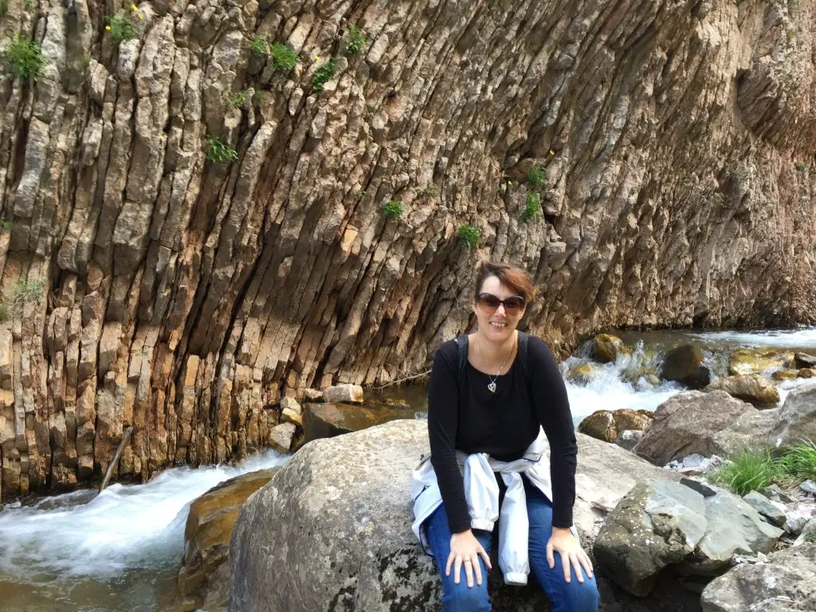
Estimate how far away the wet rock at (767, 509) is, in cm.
382.6
